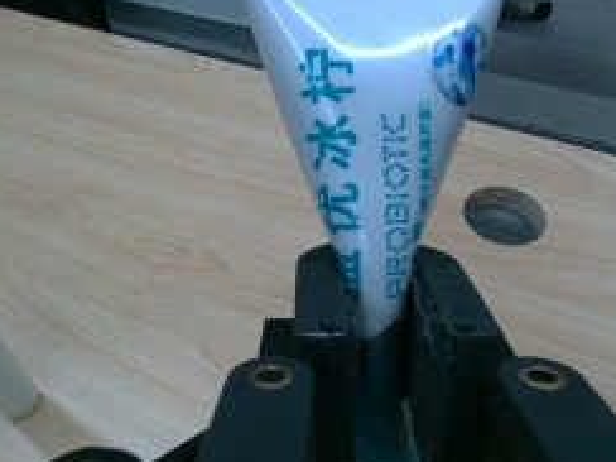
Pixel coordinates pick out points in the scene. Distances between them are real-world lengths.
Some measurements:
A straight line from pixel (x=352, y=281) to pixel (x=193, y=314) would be 213 mm long.
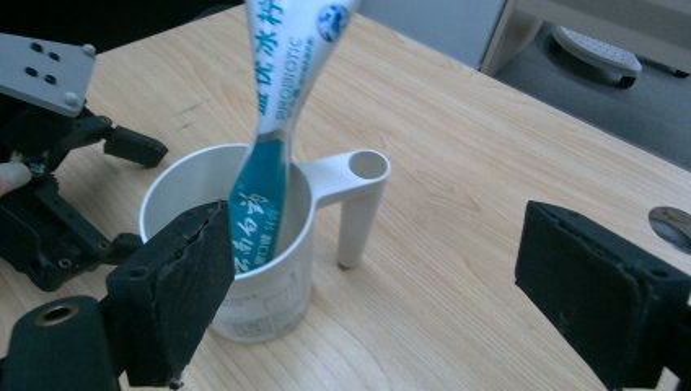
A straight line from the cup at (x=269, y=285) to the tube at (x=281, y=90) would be 81 mm long.
